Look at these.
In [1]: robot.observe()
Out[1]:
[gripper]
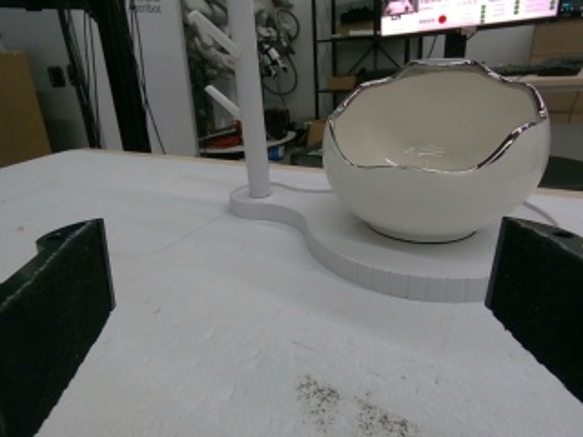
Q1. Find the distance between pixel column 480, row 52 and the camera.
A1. 2.57 m

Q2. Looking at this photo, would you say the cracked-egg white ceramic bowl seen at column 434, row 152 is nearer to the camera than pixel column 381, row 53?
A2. yes

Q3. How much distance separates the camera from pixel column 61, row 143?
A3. 2.23 m

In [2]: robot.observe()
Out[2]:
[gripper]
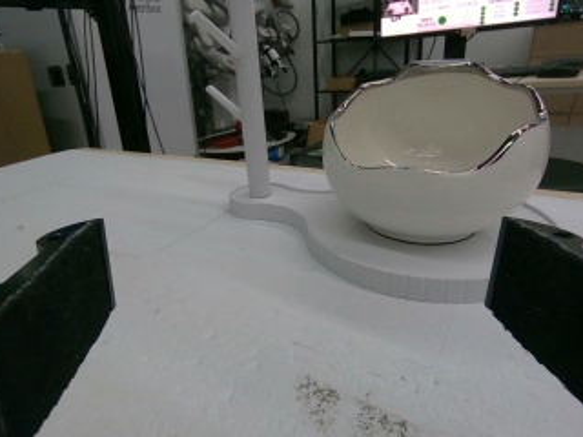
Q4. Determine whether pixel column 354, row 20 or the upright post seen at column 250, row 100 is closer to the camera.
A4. the upright post seen at column 250, row 100

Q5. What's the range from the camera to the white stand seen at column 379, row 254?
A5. 0.25 m

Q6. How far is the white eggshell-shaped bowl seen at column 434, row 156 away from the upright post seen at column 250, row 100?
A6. 0.15 m

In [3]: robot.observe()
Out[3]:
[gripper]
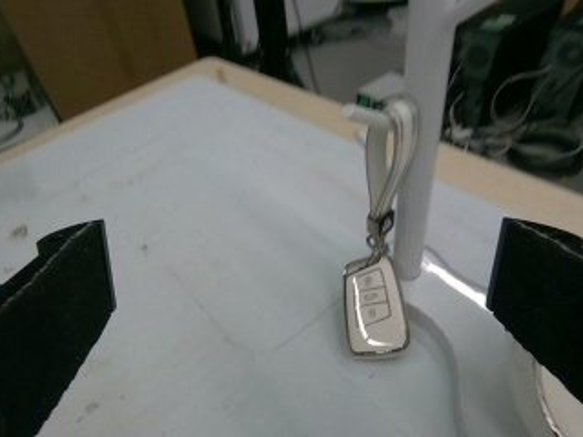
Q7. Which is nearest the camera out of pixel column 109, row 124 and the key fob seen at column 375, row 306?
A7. the key fob seen at column 375, row 306

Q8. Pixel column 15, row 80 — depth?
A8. 1.98 m

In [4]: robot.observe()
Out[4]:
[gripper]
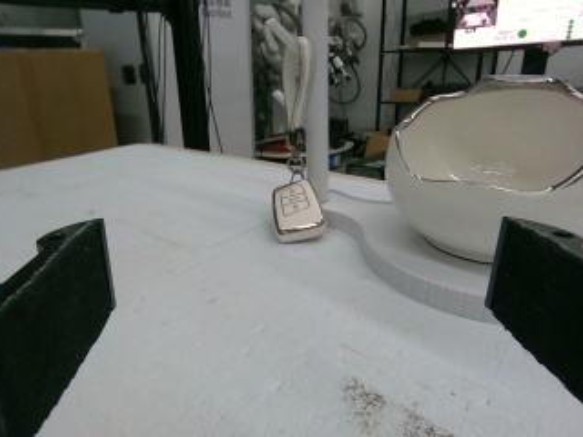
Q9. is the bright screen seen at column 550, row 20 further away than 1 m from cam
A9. yes

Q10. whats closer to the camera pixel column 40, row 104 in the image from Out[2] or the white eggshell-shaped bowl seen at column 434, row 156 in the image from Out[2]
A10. the white eggshell-shaped bowl seen at column 434, row 156 in the image from Out[2]

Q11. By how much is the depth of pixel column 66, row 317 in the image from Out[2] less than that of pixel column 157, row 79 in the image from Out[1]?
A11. 2.34 m

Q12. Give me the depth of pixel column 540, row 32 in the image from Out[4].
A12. 1.40 m

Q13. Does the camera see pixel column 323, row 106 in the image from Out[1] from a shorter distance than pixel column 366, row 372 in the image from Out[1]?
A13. no

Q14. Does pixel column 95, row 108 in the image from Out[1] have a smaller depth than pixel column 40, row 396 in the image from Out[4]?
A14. no

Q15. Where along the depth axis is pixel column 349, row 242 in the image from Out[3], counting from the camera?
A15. 0.34 m

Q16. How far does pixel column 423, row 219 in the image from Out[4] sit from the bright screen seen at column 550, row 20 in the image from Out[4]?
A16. 1.51 m

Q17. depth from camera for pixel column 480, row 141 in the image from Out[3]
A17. 1.54 m

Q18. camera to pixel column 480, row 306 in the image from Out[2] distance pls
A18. 0.22 m

